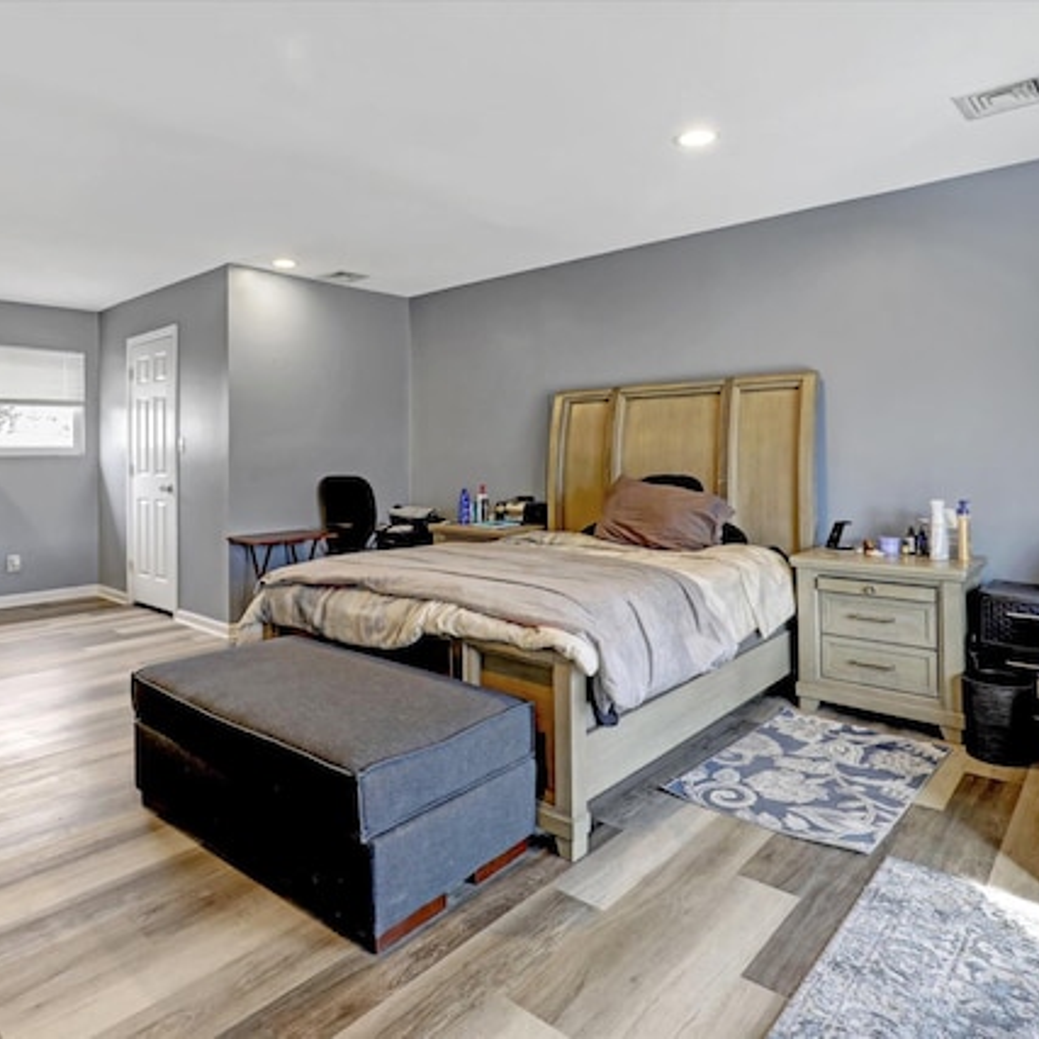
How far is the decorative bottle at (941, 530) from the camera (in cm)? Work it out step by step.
Endpoints: (940, 499), (939, 561)
True size ~ 27.7 cm
Size in pixels = sqrt((940 - 939)**2 + (561 - 499)**2) = 62 px
Focal length ~ 760 px
Distance from the camera = focal length * true size / size in pixels = 760 * 27.7 / 62 = 339.5 cm
